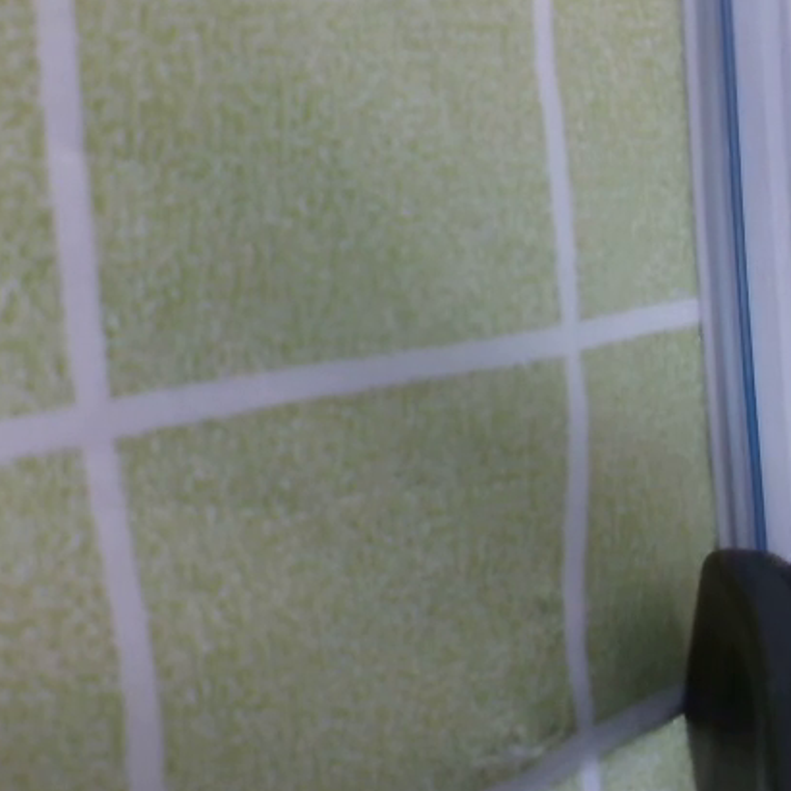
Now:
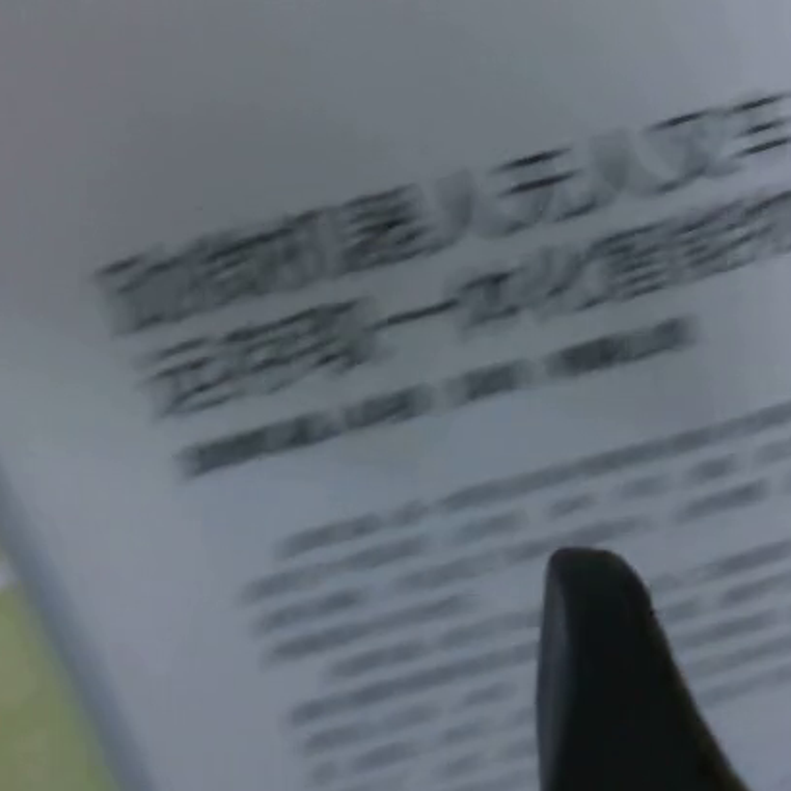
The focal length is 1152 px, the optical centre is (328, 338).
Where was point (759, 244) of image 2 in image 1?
out of view
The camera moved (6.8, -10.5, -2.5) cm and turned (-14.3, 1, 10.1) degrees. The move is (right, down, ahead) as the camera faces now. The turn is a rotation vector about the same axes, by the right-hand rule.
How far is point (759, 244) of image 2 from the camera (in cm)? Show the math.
Match in image 1: out of view, so can't triangulate
Depth ≈ 13.6 cm
